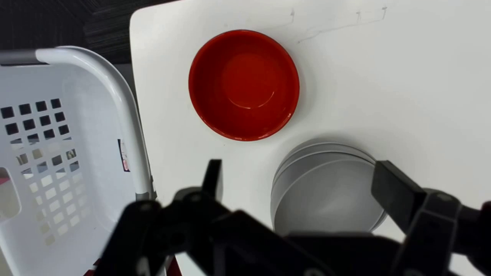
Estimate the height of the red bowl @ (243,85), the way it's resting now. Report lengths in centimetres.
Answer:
~5.2 cm
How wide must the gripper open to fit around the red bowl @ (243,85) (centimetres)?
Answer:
~16.1 cm
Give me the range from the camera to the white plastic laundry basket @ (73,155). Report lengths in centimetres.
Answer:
~91.2 cm
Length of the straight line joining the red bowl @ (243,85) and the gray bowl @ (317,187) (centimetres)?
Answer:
~21.5 cm
